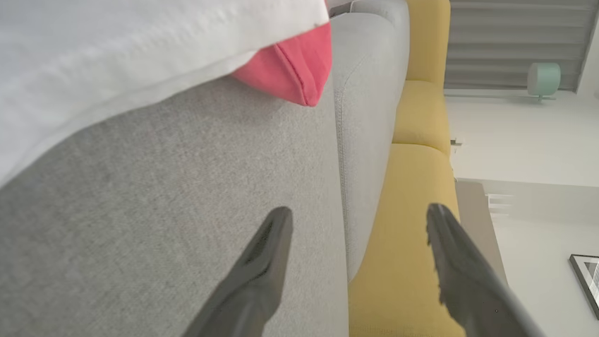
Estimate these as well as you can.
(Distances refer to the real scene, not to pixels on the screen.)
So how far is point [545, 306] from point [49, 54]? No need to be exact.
6 feet

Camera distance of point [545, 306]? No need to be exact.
5 feet

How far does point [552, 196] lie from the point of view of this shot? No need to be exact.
6 feet

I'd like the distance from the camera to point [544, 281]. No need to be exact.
5 feet

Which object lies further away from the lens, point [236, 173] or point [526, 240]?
point [526, 240]

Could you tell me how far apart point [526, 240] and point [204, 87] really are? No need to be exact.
7 feet

